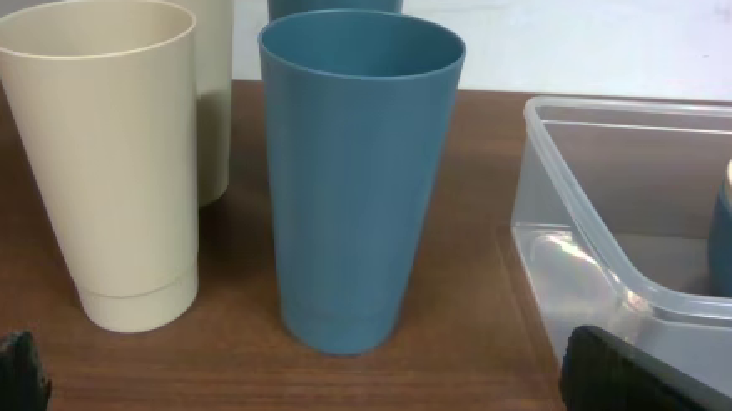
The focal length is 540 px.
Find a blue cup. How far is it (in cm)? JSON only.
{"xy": [361, 213], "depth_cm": 23.7}
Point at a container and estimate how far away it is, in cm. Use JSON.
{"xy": [625, 157], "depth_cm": 36.4}
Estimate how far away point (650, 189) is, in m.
0.374
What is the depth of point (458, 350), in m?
0.303
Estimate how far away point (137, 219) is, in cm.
26.3
